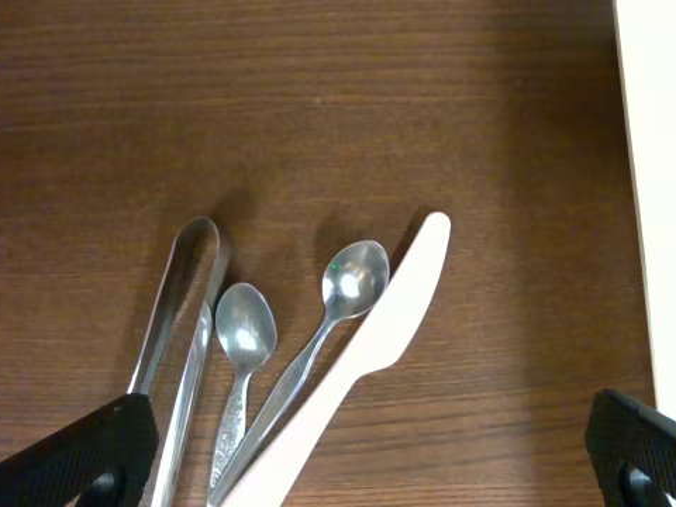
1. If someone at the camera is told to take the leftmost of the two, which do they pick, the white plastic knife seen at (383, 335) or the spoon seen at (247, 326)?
The spoon.
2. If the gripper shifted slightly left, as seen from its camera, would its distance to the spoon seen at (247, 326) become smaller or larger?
Smaller.
